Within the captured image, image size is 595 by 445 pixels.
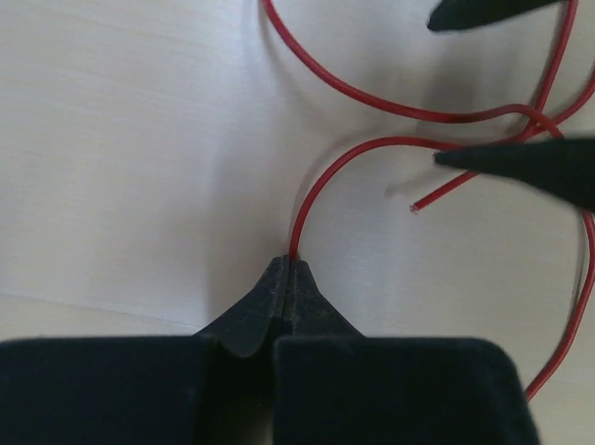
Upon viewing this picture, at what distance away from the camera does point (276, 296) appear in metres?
0.107

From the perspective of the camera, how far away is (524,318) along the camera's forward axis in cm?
16.7

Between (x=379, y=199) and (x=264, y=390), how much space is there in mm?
104

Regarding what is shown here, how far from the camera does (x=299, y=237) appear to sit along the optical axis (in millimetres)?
146

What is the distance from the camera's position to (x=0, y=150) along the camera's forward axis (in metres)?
0.133

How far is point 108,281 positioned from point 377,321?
107mm

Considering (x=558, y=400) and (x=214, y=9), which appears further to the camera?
(x=558, y=400)

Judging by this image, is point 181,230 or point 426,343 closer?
point 426,343

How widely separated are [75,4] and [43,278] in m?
0.097

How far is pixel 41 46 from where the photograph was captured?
0.130m

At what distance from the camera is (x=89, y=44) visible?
0.433 ft

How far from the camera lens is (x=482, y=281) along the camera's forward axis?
0.162 metres

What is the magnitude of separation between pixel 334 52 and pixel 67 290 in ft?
0.437

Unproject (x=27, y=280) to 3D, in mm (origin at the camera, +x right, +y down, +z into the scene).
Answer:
(-99, 21, 140)

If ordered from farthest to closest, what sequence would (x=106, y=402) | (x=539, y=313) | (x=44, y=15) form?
1. (x=539, y=313)
2. (x=44, y=15)
3. (x=106, y=402)

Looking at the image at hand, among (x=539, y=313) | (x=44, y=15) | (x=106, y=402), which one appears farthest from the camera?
(x=539, y=313)

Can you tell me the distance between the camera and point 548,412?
0.577ft

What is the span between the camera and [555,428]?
17.7 cm

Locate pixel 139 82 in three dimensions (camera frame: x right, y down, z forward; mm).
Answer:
(-56, -49, 135)

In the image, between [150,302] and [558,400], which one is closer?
[150,302]

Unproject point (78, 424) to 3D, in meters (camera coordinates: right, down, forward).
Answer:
(-0.017, 0.016, 0.030)

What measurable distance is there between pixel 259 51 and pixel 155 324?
110mm
